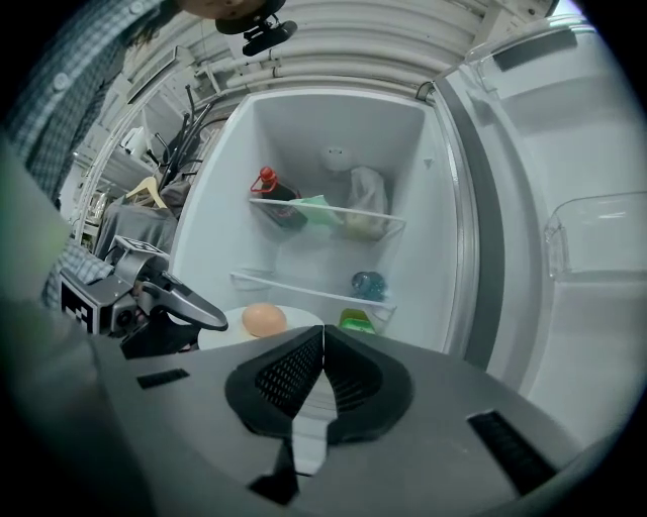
> In this photo, does pixel (x=283, y=236) lie less than 110 cm from the point the shot was taken from? Reply YES or NO.
YES.
> Pixel (x=358, y=266) is less than 100 cm from camera, true? Reply YES or NO.
YES.
> From the camera, how far is pixel (x=451, y=317) (cm)? Round it.
About 15 cm.
> What is the direct line distance between pixel (x=351, y=288) and pixel (x=358, y=266) (cm)? Round it.
About 9 cm.
> Quick sanity check: pixel (x=351, y=288) more than 90 cm out from the camera? Reply YES or NO.
NO.
